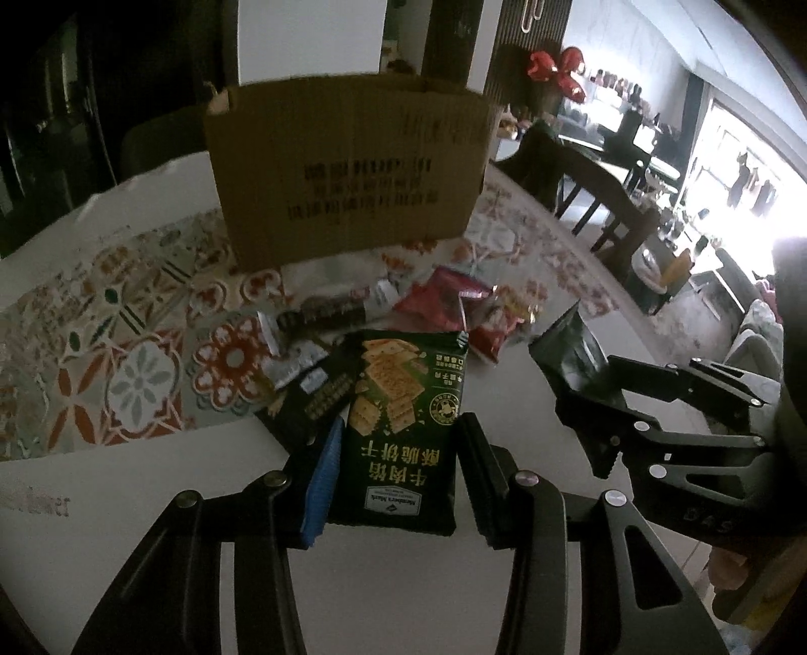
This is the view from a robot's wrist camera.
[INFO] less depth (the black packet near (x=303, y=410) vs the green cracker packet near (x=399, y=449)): the green cracker packet
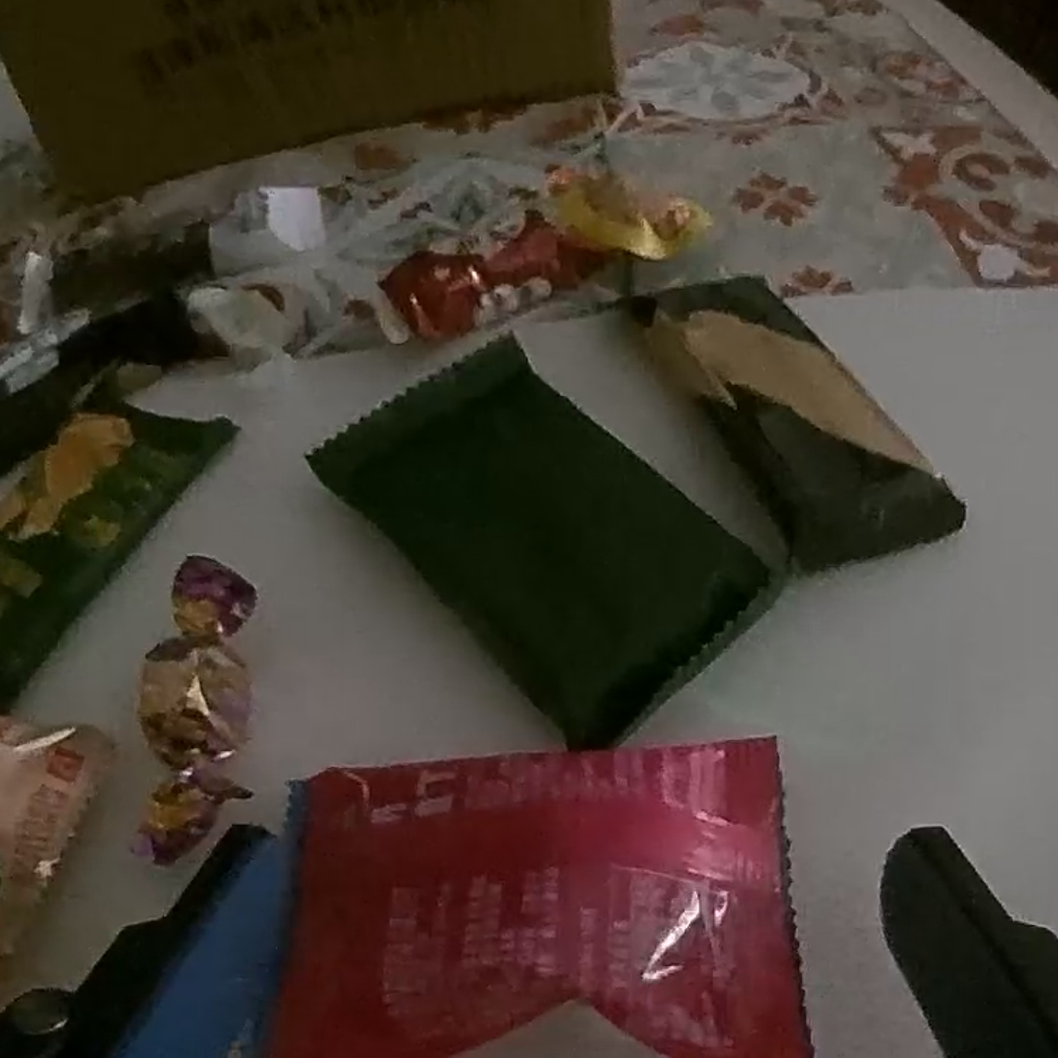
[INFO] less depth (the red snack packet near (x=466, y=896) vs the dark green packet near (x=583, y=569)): the red snack packet
